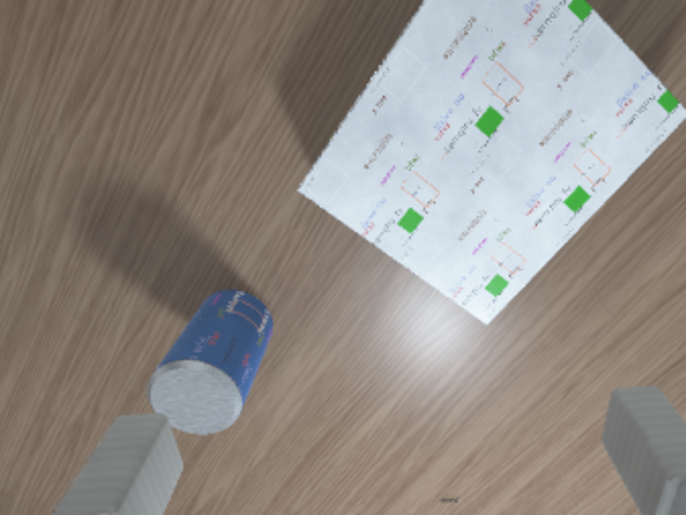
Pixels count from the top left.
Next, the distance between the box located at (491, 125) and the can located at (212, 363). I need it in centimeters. roughly 24.7cm
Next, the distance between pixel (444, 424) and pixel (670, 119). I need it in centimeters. roughly 34.2cm
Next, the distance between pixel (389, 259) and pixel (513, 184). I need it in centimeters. roughly 13.7cm
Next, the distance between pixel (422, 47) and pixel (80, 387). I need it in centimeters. roughly 44.4cm
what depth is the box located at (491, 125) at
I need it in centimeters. roughly 33.9cm
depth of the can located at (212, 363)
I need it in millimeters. roughly 369mm
